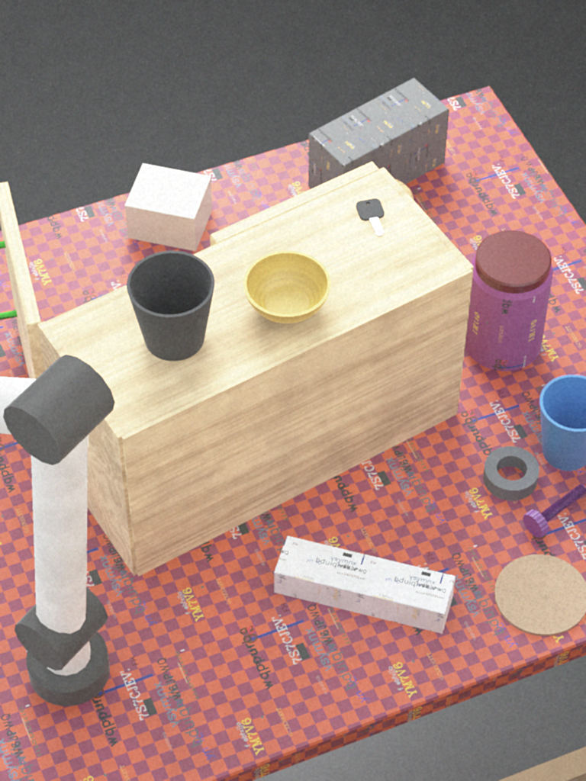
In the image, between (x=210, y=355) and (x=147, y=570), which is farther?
(x=147, y=570)

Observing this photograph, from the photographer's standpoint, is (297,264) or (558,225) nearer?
(297,264)

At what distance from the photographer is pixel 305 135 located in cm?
372.0

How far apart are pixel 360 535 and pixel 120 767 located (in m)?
0.356

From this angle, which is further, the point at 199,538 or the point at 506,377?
the point at 506,377

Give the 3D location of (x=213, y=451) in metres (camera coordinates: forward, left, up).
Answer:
(1.948, 0.078, -0.059)

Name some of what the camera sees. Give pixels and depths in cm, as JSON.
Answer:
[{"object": "jar", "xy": [508, 300], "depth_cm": 209.9}, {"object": "cup", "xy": [170, 295], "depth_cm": 192.1}]

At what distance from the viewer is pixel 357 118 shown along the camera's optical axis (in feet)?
7.601

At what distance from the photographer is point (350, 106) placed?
148.33 inches

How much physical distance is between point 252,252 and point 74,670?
1.469ft

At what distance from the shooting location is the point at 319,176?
233.4 centimetres

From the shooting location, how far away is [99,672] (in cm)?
192.8

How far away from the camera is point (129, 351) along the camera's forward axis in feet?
6.282

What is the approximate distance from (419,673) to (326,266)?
41.3 centimetres

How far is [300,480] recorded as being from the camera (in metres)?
2.079

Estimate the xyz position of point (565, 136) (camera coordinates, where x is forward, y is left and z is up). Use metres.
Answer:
(3.718, -0.509, 0.473)

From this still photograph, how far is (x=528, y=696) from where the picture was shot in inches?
117.65

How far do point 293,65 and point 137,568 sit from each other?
78.34 inches
